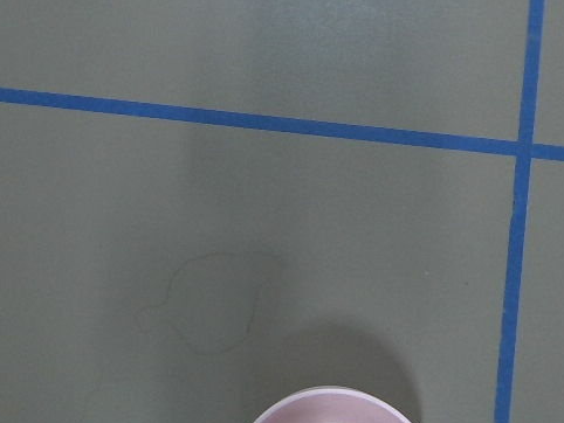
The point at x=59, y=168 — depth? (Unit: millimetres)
About 379 millimetres

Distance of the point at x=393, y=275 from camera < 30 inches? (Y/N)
Y

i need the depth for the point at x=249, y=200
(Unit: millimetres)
About 373 millimetres

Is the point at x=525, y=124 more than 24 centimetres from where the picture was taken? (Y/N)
Y

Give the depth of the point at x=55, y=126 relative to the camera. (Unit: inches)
About 15.0 inches

